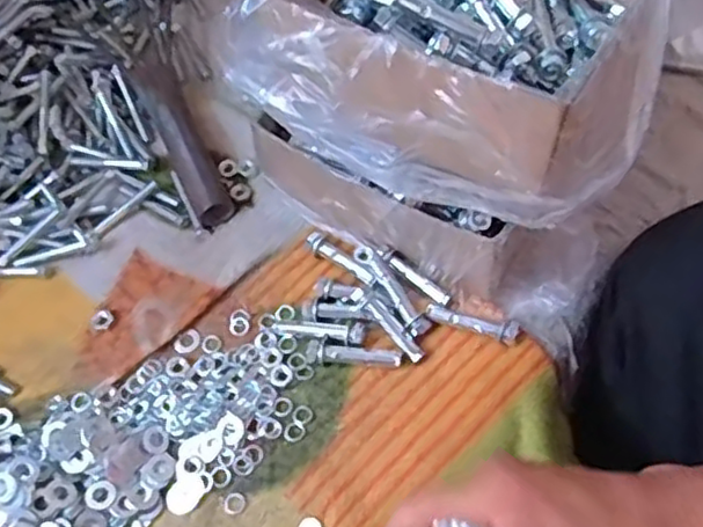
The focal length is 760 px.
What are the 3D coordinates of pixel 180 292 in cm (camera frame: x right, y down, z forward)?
(-11.0, 1.9, 48.7)

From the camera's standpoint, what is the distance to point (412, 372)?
453 millimetres

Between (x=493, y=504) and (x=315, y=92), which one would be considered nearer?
(x=493, y=504)

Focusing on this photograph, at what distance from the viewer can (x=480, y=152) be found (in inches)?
14.78

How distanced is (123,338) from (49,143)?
16.3cm

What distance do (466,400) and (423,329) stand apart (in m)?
0.05

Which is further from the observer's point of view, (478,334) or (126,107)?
(126,107)

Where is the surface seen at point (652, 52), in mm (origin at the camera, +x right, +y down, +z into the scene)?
(153, -107, 386)

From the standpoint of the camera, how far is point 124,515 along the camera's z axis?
41.9 cm

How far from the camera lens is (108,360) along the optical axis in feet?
1.54

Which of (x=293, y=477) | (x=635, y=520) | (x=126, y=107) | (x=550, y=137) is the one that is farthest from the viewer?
(x=126, y=107)

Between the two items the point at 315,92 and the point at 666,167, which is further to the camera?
the point at 666,167

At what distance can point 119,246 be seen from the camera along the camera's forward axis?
512 mm

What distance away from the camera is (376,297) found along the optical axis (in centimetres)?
47.2

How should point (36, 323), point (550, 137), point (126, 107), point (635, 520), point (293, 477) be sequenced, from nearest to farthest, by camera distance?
1. point (635, 520)
2. point (550, 137)
3. point (293, 477)
4. point (36, 323)
5. point (126, 107)

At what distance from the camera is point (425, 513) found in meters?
0.30

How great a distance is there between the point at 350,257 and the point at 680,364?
0.21 m

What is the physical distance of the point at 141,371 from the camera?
463 millimetres

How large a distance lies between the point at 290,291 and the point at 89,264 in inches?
5.41

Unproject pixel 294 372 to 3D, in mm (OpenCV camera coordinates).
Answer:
(-34, 66, 457)

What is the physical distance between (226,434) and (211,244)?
131 millimetres

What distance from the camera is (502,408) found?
441 millimetres

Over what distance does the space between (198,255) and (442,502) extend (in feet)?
0.88
